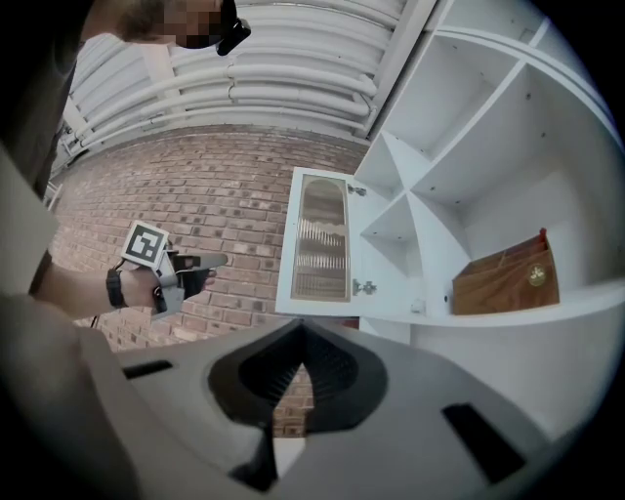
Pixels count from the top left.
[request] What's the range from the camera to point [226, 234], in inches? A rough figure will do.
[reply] 25 inches
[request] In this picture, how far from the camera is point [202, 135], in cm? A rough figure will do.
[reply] 83 centimetres
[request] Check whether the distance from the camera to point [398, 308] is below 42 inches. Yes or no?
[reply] yes
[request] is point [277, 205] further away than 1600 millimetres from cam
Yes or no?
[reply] no
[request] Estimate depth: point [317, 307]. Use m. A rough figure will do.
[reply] 0.47 metres
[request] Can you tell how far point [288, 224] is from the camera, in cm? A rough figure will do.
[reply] 56 centimetres
